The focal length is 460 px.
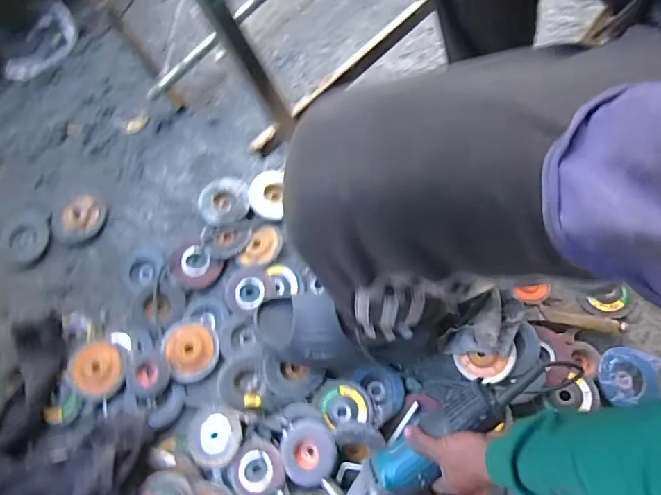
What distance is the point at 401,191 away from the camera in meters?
0.242

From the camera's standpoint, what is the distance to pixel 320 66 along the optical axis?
0.965 meters

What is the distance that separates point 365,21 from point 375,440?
836 millimetres

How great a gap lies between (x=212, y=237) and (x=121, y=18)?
534mm

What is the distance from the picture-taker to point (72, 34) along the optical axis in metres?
0.959

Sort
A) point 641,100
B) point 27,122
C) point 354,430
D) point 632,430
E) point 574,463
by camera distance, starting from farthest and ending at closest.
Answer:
point 27,122
point 354,430
point 574,463
point 632,430
point 641,100

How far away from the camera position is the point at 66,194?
0.867 m

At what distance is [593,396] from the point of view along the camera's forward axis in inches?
27.77

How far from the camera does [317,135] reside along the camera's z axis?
0.260 meters

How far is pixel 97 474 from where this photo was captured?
64.0cm

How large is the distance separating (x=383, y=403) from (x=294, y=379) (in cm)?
14.8

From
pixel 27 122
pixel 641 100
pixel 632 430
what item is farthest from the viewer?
pixel 27 122

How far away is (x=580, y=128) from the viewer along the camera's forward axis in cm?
24.0

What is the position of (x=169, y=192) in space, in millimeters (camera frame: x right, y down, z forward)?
(-308, -105, 869)

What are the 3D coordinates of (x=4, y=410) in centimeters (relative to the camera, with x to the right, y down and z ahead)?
(-52.4, 26.2, 73.2)

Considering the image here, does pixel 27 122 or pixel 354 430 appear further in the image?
pixel 27 122

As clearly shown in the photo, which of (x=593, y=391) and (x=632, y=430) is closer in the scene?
(x=632, y=430)

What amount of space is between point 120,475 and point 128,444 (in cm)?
4.1

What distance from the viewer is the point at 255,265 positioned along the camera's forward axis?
0.803 metres

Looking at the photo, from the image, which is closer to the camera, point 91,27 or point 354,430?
point 354,430

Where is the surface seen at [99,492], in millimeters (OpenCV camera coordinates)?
(-328, 348, 646)

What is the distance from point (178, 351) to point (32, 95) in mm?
624

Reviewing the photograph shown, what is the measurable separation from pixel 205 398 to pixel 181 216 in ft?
1.081
